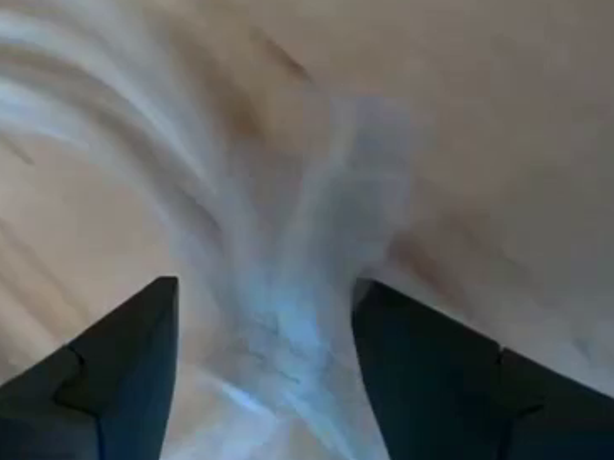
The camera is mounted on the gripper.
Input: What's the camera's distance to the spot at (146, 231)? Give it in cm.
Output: 12.4 centimeters
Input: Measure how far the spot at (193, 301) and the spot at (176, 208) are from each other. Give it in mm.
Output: 25 millimeters
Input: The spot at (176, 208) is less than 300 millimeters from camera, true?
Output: yes
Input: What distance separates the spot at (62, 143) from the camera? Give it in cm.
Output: 11.8 centimeters
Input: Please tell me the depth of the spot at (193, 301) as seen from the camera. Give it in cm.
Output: 12.9 centimeters
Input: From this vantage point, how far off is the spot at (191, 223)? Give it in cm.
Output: 12.0 centimeters
